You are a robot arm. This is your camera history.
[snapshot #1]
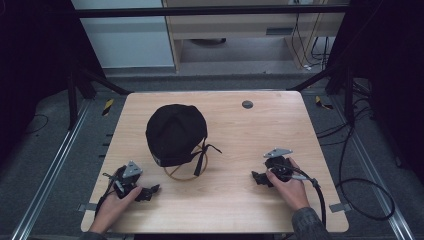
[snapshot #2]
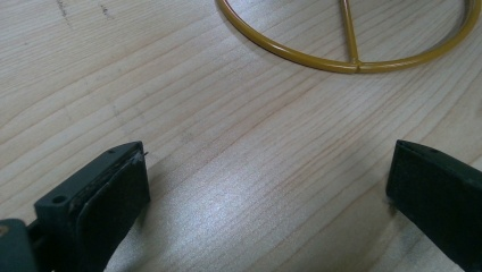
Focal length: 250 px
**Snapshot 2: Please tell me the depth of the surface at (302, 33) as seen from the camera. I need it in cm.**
The surface at (302, 33) sits 17.2 cm from the camera.

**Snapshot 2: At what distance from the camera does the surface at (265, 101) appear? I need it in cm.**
Seen from the camera, the surface at (265, 101) lies at a depth of 14.9 cm.

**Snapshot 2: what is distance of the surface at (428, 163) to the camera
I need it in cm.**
The range from the camera to the surface at (428, 163) is 8.3 cm.

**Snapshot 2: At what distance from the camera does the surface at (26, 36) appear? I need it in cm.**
From where the picture was taken, the surface at (26, 36) is about 16.7 cm away.

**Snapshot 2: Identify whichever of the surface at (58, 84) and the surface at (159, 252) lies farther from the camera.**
Between the surface at (58, 84) and the surface at (159, 252), the one lying at greater depth is the surface at (58, 84).

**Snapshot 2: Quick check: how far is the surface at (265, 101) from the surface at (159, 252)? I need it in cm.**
The 3D distance between the surface at (265, 101) and the surface at (159, 252) comes to 9.8 cm.

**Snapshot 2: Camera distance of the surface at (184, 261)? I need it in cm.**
The camera sees the surface at (184, 261) at a depth of 11.4 cm.

